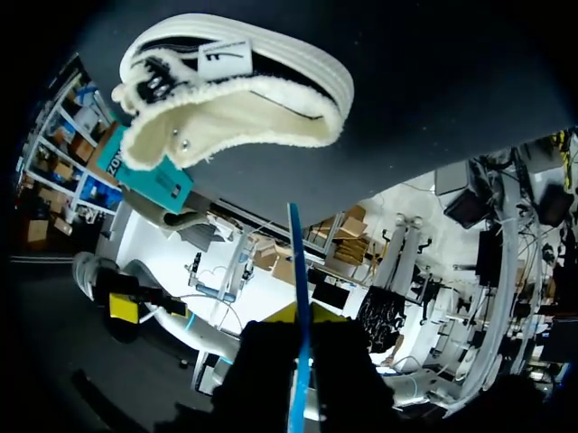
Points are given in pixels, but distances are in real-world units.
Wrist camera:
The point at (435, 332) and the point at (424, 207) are 3.8 metres apart.
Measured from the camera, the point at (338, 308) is 3.0 metres away.
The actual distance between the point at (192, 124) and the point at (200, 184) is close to 0.6 metres.
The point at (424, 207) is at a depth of 1.4 metres.
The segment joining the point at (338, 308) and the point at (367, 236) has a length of 1.3 metres.
